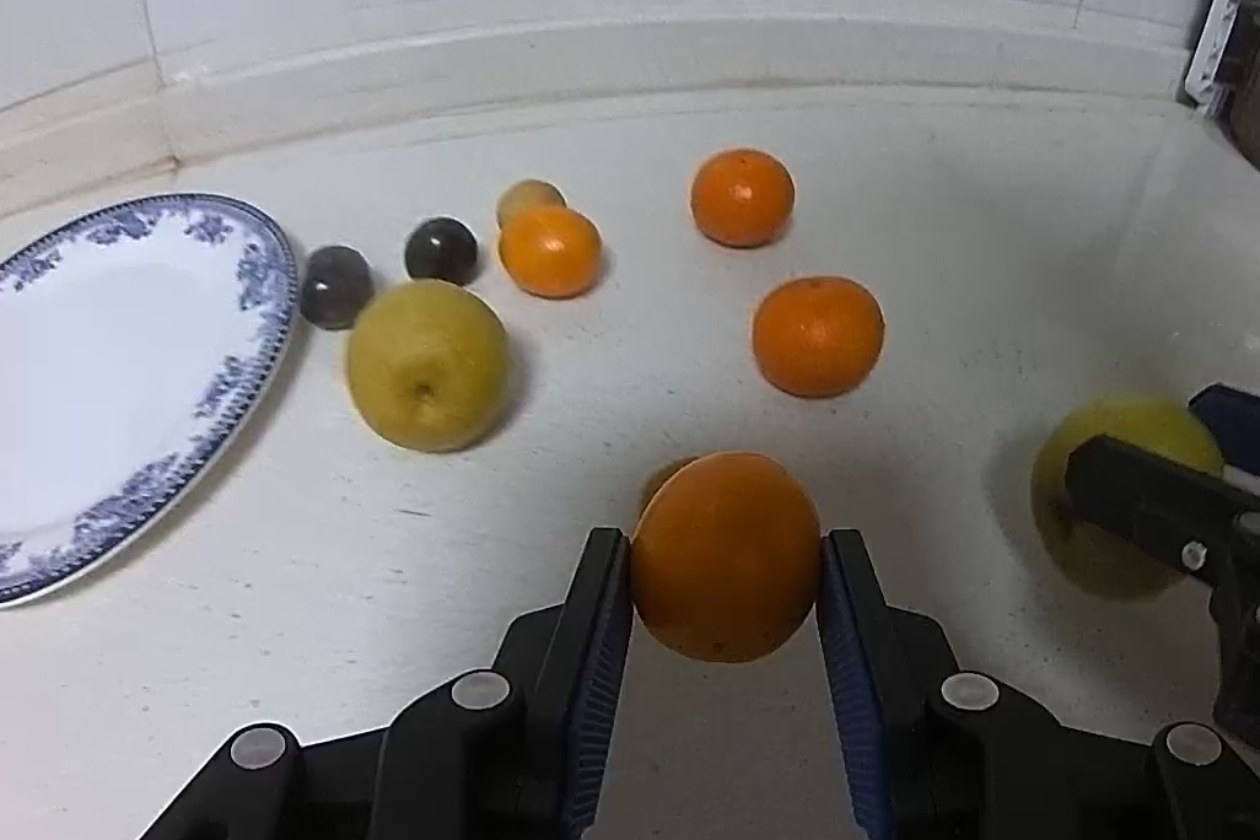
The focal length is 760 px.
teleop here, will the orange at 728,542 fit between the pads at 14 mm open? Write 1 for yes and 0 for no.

0

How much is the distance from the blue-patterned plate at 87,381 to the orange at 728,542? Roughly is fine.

Approximately 263 mm.

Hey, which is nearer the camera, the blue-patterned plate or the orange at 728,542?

The orange.

